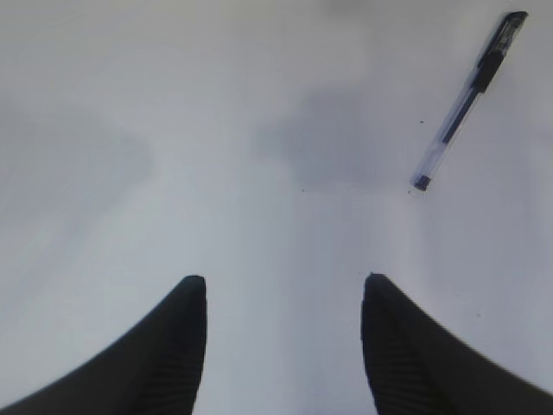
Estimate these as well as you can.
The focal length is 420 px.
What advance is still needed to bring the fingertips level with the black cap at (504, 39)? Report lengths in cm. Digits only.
22.6

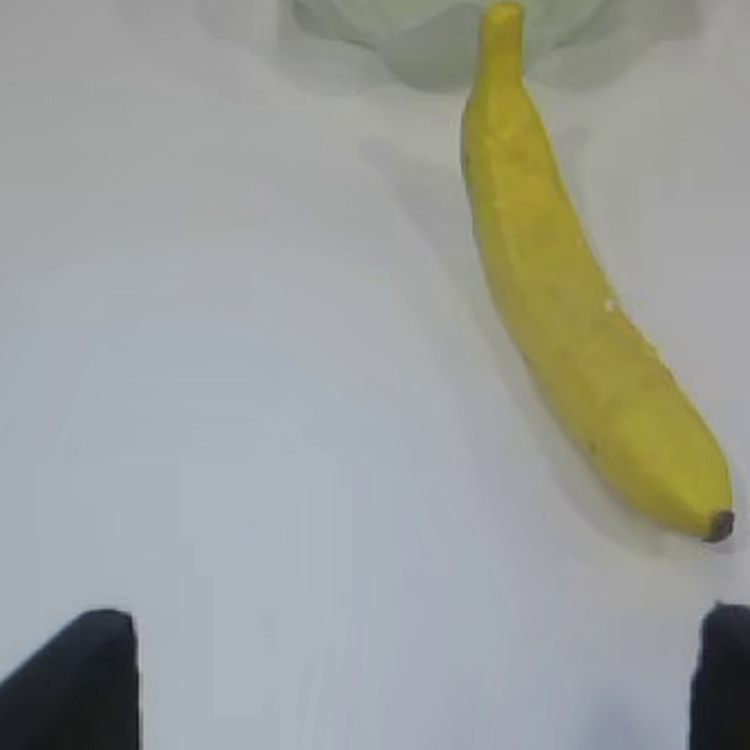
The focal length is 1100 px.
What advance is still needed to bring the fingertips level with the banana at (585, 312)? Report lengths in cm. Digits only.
27.4

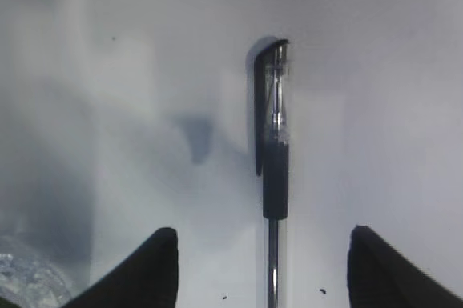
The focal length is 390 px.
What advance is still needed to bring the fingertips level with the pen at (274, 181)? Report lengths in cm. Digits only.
3.6

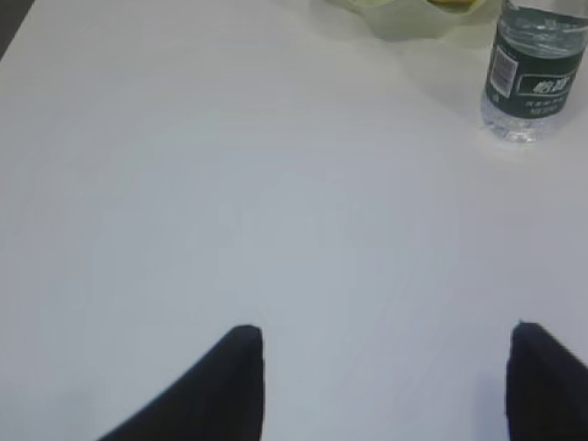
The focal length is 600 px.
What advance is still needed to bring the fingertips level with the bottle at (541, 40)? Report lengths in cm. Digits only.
28.6

